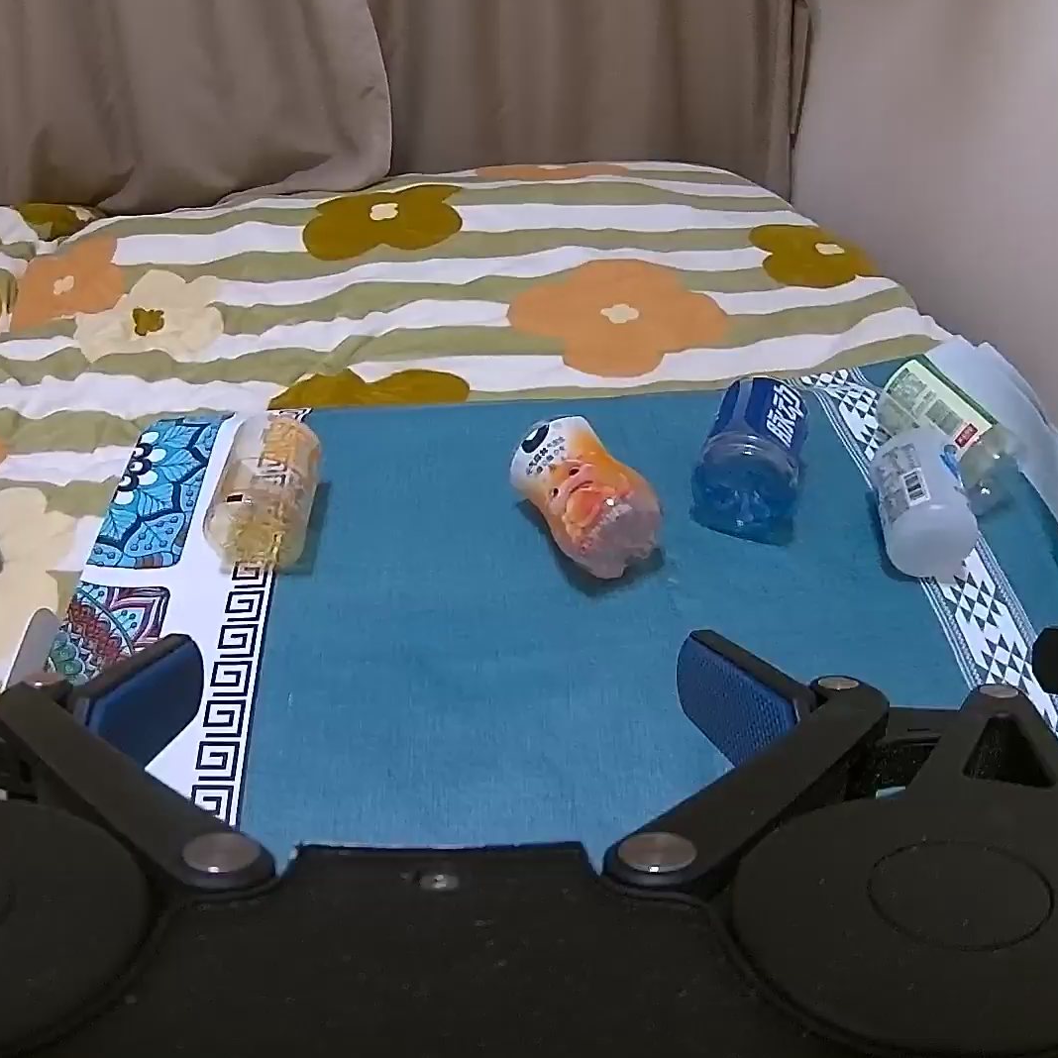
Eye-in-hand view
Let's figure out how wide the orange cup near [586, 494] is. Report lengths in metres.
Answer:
About 0.055 metres.
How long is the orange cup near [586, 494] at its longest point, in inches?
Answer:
About 3.8 inches.
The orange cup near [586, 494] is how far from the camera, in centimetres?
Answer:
About 38.1 centimetres.
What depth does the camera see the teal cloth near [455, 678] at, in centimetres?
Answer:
About 36.9 centimetres.
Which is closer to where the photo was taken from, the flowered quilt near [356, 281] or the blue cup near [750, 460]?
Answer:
The blue cup.
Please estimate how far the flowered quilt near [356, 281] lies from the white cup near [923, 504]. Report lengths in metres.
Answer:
About 0.863 metres.
